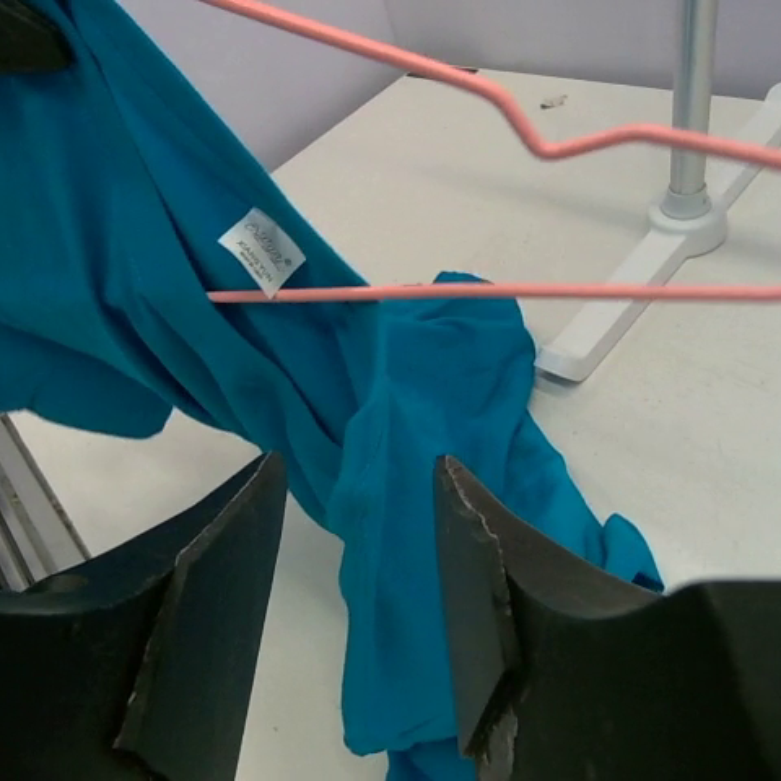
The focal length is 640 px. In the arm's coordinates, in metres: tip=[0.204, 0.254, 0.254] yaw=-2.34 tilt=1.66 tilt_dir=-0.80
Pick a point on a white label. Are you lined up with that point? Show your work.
White label: at (256, 239)
Going straight down, the gripper lands at: (522, 760)
Error right in the image ~ -0.037 m
Error up in the image ~ 0.101 m
Image right, in the arm's axes = (cos(yaw), sin(yaw)) = (cos(-2.34), sin(-2.34)) = (-0.696, -0.718)
Image up, in the arm's axes = (-sin(yaw), cos(yaw)) = (0.718, -0.696)
Move = error right * image right + error up * image up = -0.037 * (-0.696, -0.718) + 0.101 * (0.718, -0.696) = (0.098, -0.044) m
New position = tip + move = (0.204, 0.254) + (0.098, -0.044) = (0.302, 0.210) m
Distance to move = sqrt(0.098**2 + (-0.044)**2) = 0.107 m
Lined up (within 0.02 m)? 0.107 >= 0.02, so no
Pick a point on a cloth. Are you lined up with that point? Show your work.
Cloth: at (49, 212)
Going straight down, the gripper lands at: (522, 760)
Error right in the image ~ -0.108 m
Error up in the image ~ 0.115 m
Image right, in the arm's axes = (cos(yaw), sin(yaw)) = (cos(-2.34), sin(-2.34)) = (-0.696, -0.718)
Image up, in the arm's axes = (-sin(yaw), cos(yaw)) = (0.718, -0.696)
Move = error right * image right + error up * image up = -0.108 * (-0.696, -0.718) + 0.115 * (0.718, -0.696) = (0.158, -0.002) m
New position = tip + move = (0.204, 0.254) + (0.158, -0.002) = (0.362, 0.252) m
Distance to move = sqrt(0.158**2 + (-0.002)**2) = 0.158 m
Lined up (within 0.02 m)? 0.158 >= 0.02, so no
